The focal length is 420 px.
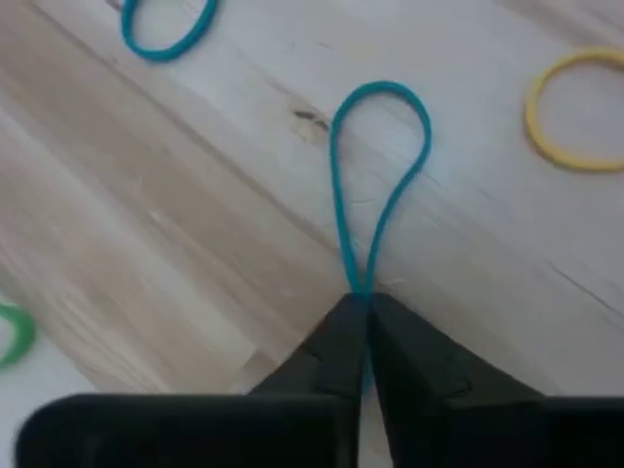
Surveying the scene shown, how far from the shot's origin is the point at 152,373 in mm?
114

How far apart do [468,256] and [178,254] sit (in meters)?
0.074

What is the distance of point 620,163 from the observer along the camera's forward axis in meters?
0.091

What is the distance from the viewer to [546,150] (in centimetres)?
9.5

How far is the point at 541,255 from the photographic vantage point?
0.310 feet

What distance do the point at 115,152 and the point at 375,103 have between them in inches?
2.87

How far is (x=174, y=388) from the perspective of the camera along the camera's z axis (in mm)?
113

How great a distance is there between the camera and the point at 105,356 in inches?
4.64

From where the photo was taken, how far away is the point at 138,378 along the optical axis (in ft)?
0.378

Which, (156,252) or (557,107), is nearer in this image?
(557,107)

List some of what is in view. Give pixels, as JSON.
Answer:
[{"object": "blue-grey band", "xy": [380, 169]}]

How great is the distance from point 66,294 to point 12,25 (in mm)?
82

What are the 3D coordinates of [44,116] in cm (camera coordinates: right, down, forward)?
(-7.8, -3.4, 12.5)

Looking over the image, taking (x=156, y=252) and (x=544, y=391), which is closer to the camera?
(x=544, y=391)

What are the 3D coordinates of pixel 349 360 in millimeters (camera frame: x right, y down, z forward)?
(6, 21, 68)

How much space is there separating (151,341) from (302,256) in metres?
0.048

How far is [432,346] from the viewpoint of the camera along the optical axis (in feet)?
0.242
